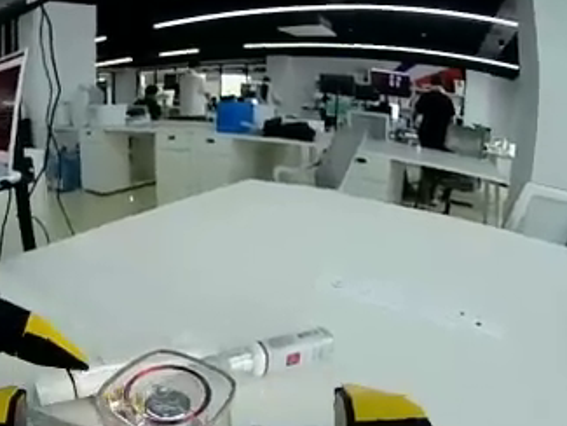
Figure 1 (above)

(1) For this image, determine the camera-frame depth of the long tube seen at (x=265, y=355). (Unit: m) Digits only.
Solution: 0.34
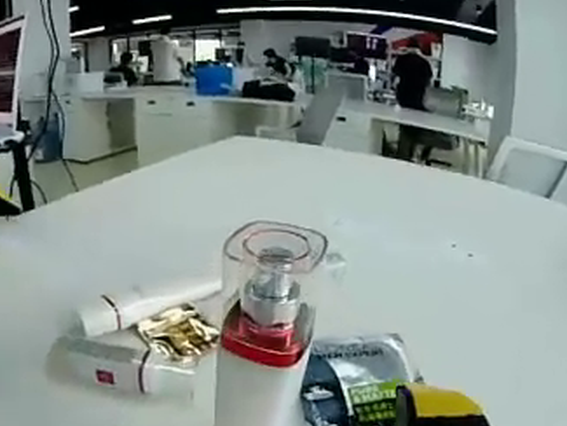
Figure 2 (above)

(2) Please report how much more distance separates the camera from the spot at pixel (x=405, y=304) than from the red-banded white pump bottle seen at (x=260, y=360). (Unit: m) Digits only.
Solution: 0.26
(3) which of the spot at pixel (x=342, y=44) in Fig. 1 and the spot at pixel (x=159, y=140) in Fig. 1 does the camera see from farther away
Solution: spot at pixel (x=342, y=44) in Fig. 1
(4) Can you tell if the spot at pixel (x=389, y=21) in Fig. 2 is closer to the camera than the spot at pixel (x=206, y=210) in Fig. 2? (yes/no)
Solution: No
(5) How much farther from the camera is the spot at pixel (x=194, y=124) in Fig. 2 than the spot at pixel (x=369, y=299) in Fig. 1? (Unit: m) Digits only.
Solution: 2.18
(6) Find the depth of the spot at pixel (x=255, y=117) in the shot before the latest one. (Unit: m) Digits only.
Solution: 2.87
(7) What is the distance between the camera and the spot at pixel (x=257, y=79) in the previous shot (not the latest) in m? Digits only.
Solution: 5.36
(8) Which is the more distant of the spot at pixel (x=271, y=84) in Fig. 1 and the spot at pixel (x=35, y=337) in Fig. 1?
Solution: spot at pixel (x=271, y=84) in Fig. 1
